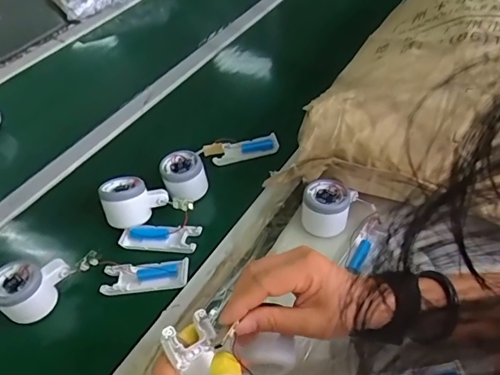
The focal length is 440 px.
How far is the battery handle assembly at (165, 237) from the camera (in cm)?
59.0
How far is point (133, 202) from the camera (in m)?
0.58
